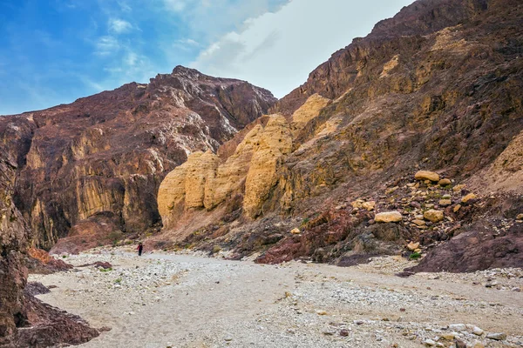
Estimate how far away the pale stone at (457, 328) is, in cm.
612.9
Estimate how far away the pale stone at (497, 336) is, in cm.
553.5
